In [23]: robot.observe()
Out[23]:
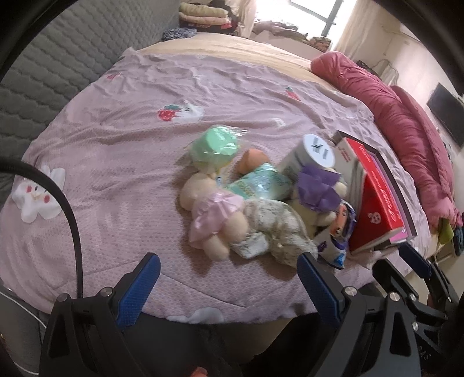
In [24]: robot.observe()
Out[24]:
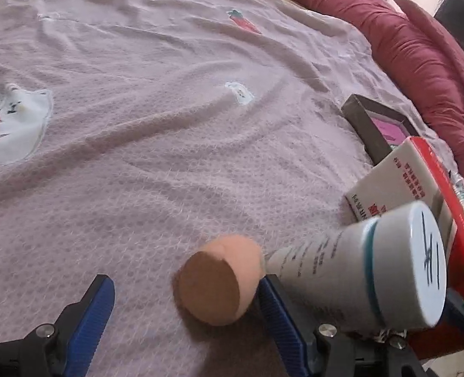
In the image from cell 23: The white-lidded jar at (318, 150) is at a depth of 18.1 cm.
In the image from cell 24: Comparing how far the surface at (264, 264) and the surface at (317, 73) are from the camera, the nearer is the surface at (264, 264).
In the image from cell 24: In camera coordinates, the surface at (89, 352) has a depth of 6.7 cm.
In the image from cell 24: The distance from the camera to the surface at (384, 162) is 18.6 cm.
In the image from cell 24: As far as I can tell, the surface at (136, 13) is 27.9 cm from the camera.
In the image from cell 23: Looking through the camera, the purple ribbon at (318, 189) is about 17.0 cm away.
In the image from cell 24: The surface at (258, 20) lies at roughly 41.4 cm from the camera.
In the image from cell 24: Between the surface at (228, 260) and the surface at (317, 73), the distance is 31.3 cm.
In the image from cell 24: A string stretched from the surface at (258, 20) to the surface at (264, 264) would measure 45.7 cm.
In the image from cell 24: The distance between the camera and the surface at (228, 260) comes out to 11.0 cm.
